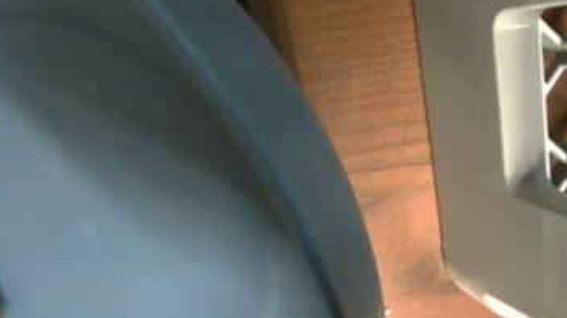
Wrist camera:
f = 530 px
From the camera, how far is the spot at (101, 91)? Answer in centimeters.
12.4cm
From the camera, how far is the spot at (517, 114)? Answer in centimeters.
16.4cm
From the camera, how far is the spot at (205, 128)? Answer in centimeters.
11.1cm
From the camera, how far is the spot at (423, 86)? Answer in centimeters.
21.8cm
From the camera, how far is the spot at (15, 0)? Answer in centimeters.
12.2cm
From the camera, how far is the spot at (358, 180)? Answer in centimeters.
22.5cm
